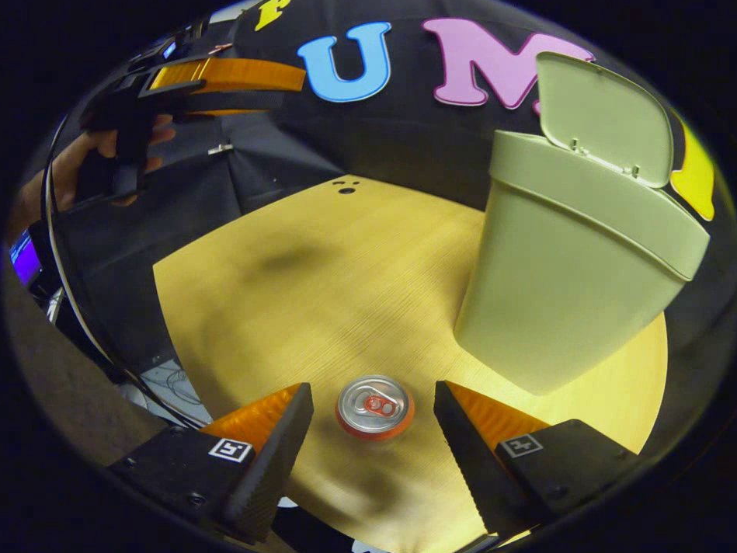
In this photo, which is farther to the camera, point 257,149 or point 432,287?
point 257,149

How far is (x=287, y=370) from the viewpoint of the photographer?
0.863 feet

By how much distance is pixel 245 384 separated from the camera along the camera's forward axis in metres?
0.244

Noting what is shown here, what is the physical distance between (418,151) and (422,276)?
410 mm

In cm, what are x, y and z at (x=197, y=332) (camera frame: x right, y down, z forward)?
(-25.7, 9.3, 30.3)

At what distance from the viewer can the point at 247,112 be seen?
0.674 metres

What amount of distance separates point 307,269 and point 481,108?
50.4 centimetres

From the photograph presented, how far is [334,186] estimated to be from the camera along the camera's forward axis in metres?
0.765

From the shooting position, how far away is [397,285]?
0.386 meters

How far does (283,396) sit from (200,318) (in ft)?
0.976

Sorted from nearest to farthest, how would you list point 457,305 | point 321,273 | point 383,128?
point 457,305, point 321,273, point 383,128

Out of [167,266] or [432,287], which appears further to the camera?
[167,266]

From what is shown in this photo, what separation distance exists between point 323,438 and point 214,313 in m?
0.266

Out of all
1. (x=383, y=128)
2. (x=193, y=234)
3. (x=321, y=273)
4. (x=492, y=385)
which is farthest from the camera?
(x=193, y=234)

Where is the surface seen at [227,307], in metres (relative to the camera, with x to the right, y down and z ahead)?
(-0.220, 0.054, 0.346)

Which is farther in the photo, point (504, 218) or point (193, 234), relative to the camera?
point (193, 234)

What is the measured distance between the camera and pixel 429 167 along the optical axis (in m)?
0.597

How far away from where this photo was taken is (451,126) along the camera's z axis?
44.3 centimetres

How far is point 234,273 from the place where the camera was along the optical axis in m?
0.415

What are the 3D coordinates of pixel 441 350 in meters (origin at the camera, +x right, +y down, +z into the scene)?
(0.090, 0.103, 0.287)

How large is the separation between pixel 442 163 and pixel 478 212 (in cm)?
17.1

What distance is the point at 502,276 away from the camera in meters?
0.195

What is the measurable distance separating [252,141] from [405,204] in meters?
0.678
